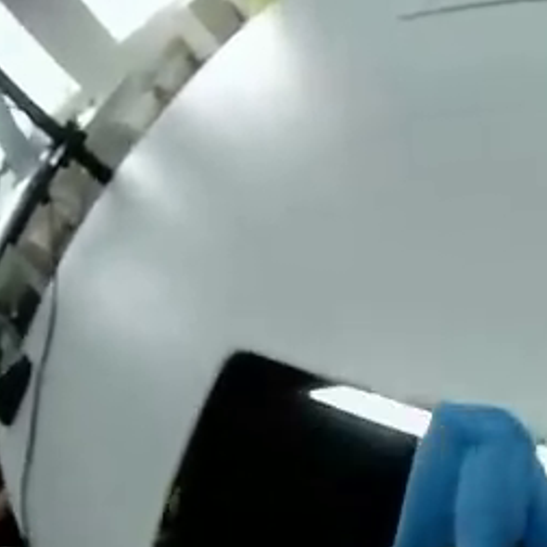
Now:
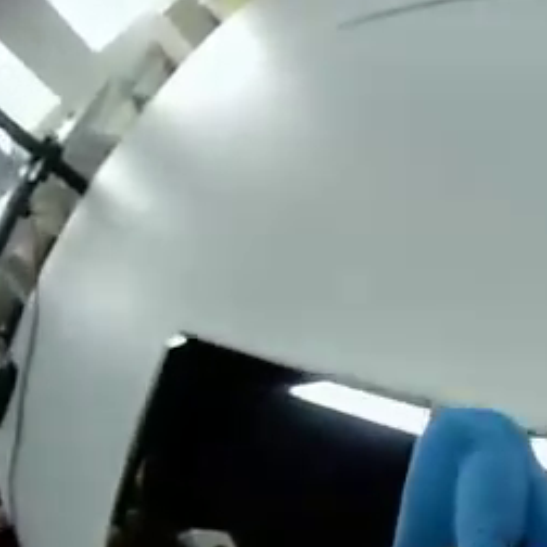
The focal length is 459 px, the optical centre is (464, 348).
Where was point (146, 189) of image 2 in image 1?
[170, 186]
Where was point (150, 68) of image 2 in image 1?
[173, 61]
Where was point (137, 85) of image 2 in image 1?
[159, 78]
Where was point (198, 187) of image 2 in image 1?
[230, 185]
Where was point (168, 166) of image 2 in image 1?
[195, 161]
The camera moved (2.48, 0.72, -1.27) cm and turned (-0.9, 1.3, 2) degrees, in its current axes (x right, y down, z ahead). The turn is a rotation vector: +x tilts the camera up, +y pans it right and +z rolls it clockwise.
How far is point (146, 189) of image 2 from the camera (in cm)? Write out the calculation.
Match in image 1: (170, 186)
Lens distortion: too large to triangulate
Depth by eye ~ 36.0 cm
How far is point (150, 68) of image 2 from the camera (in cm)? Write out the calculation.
Match in image 1: (173, 61)
Lens distortion: too large to triangulate
Depth by eye ~ 313.6 cm
